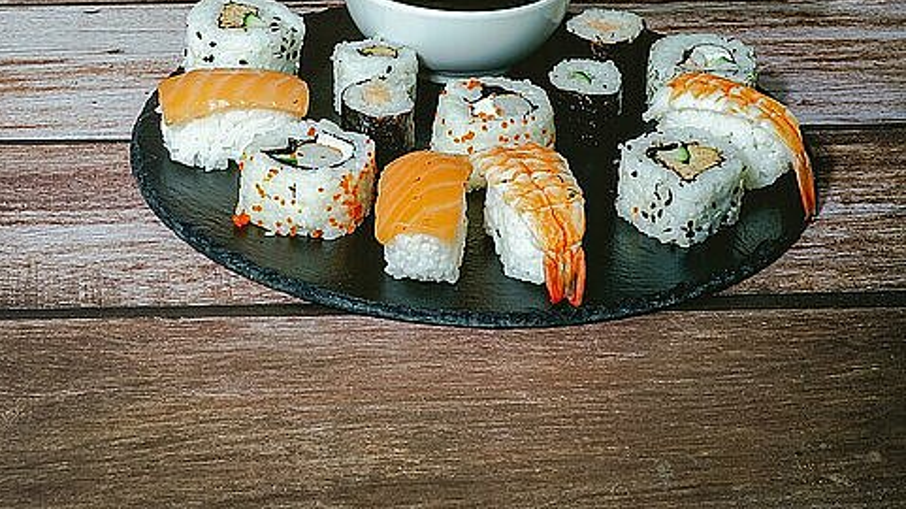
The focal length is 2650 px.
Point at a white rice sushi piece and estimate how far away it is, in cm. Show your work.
Position in the image: (739, 127)
Endpoints: (667, 85), (814, 183)
Span in the image = √((814 - 667)² + (183 - 85)²) = 177 px
Real span ≈ 6.0 cm
Distance from the camera = focal length · real span / span in the image = 2650 · 6.0 / 177 = 89.8 cm
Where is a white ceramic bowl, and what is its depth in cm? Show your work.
Position in the image: (458, 27)
Endpoints: (345, 4), (556, 27)
Span in the image = √((556 - 345)² + (27 - 4)²) = 212 px
Real span ≈ 7.6 cm
Distance from the camera = focal length · real span / span in the image = 2650 · 7.6 / 212 = 95.0 cm
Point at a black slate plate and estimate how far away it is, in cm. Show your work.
Position in the image: (481, 276)
Endpoints: (142, 191), (775, 259)
Span in the image = √((775 - 142)² + (259 - 191)²) = 637 px
Real span ≈ 20.8 cm
Distance from the camera = focal length · real span / span in the image = 2650 · 20.8 / 637 = 86.5 cm
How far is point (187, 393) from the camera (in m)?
0.836
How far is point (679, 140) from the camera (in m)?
0.898
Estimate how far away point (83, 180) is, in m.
0.955
